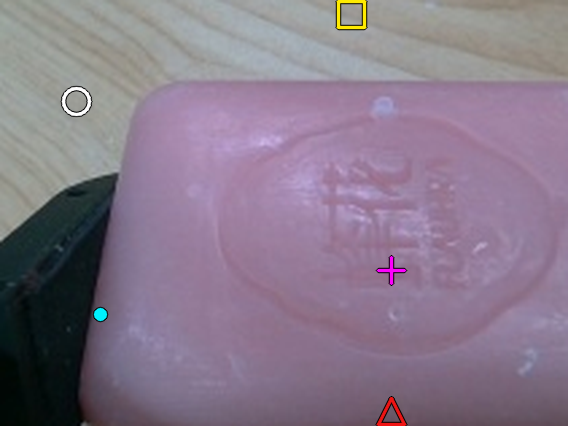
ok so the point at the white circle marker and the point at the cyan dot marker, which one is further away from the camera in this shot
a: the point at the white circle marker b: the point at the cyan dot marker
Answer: a
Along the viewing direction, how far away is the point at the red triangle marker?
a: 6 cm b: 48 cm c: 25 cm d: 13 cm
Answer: a
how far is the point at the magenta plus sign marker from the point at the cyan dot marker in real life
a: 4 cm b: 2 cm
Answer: a
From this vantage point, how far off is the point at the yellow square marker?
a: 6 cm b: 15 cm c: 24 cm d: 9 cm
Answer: b
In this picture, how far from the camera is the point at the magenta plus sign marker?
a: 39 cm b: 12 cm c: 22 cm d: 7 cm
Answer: d
